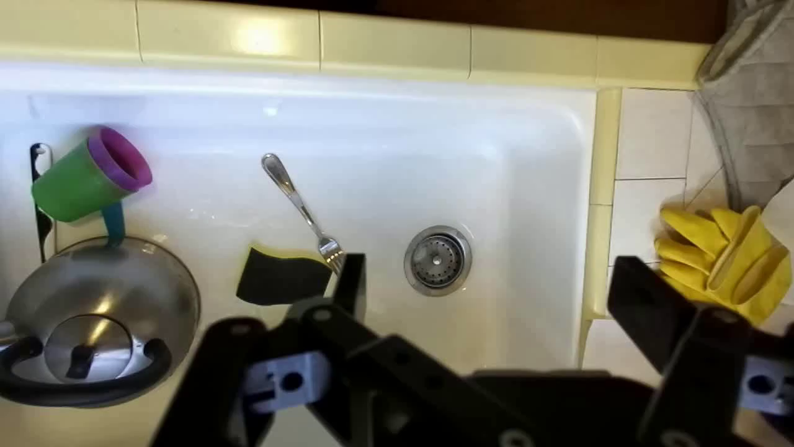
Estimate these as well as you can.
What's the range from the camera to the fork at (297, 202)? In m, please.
0.629 m
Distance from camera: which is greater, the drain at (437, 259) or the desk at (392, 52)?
The drain
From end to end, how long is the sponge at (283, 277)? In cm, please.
11.6 cm
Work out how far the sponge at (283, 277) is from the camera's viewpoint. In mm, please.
642 mm
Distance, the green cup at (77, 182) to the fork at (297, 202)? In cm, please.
24.8 cm
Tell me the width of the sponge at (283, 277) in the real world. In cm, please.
7.0 cm
